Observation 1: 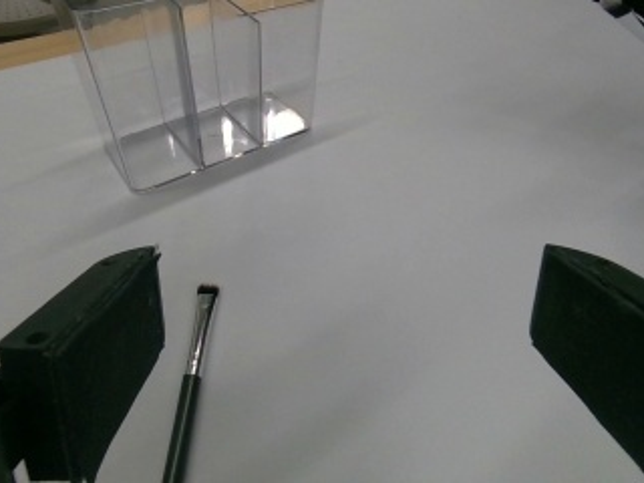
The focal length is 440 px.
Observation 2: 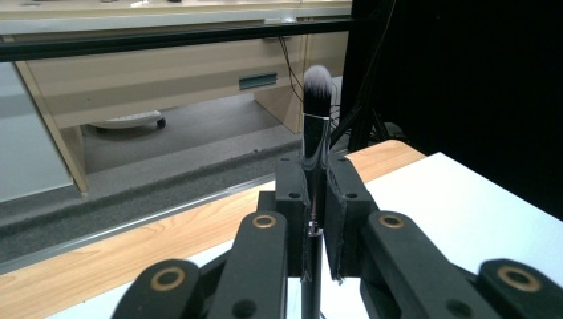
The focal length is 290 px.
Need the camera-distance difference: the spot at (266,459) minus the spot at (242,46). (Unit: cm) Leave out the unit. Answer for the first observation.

-6.4

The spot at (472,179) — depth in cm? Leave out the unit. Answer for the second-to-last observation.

28.0

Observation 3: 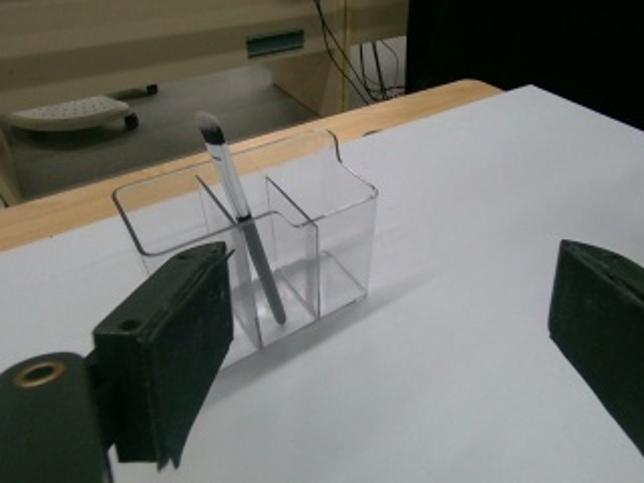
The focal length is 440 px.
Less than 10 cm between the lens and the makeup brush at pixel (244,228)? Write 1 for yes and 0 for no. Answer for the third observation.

0

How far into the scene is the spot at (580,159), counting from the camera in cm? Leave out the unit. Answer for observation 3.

44.1

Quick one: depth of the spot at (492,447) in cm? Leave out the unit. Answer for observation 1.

17.2

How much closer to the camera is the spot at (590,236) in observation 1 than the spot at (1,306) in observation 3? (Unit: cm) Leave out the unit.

4.6

